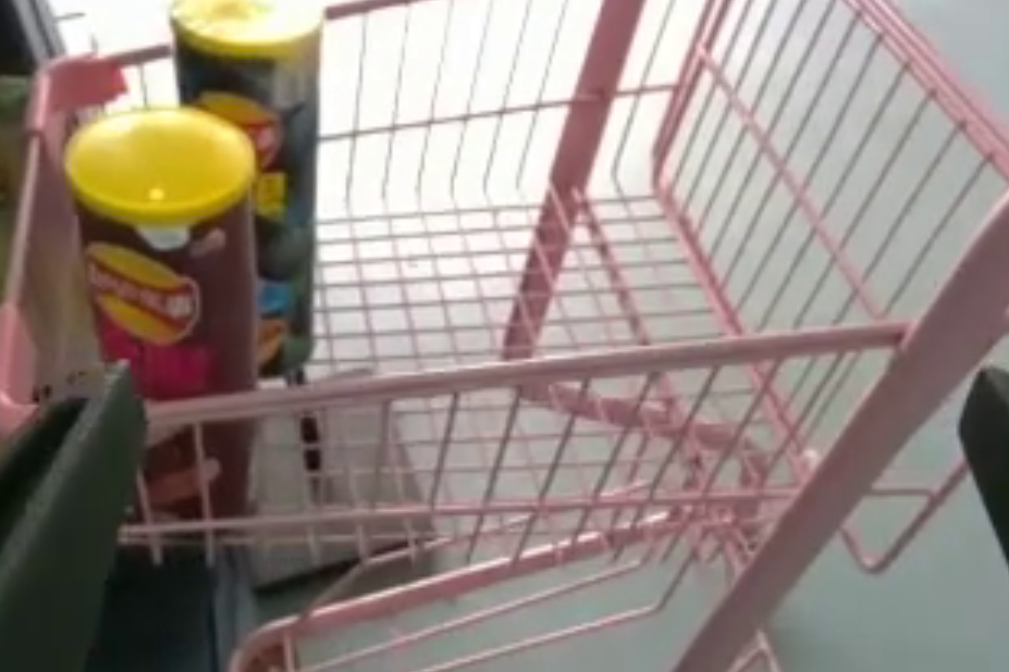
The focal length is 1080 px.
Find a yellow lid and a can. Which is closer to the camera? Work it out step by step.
Yellow lid: pixel (155, 161), depth ~ 38.9 cm
Can: pixel (249, 40), depth ~ 46.8 cm
Comparison: 38.9 < 46.8
Answer: yellow lid
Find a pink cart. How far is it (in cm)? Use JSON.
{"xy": [605, 83], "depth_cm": 74.3}
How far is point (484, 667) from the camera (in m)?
1.15
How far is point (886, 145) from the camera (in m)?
1.72
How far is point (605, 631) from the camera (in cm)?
116.7
